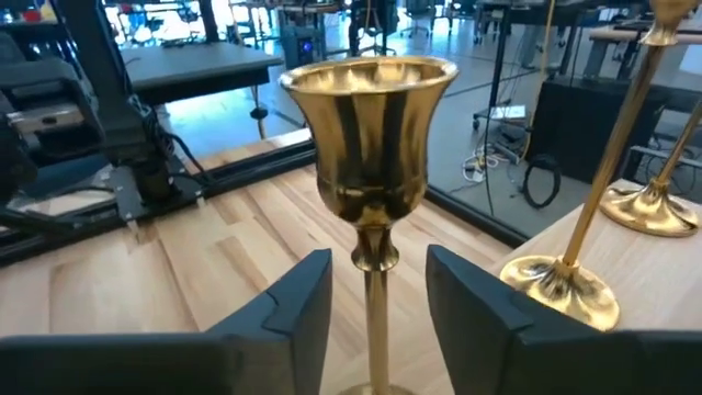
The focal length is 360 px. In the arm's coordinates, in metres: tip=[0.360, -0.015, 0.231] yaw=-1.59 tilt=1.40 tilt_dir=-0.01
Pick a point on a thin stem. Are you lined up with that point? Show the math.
Thin stem: pixel (373, 319)
Where the gripper would land if lowered straight down: (382, 260)
Error right in the picture ≈ -0.004 m
Error up in the picture ≈ -0.016 m
Picture right, in the arm's axes = (cos(yaw), sin(yaw)) = (cos(-1.59), sin(-1.59)) = (-0.019, -1.000)
Picture up, in the arm's axes = (-sin(yaw), cos(yaw)) = (1.000, -0.019)
Move = error right × picture right + error up × picture up = -0.004 × (-0.019, -1.000) + (-0.016) × (1.000, -0.019) = (-0.016, 0.004) m
Goal = tip + move = (0.360, -0.015) + (-0.016, 0.004) = (0.344, -0.011) m
Distance to move = √((-0.016)² + 0.004²) = 0.016 m
Lined up (within 0.02 m)? 0.016 < 0.02, so yes
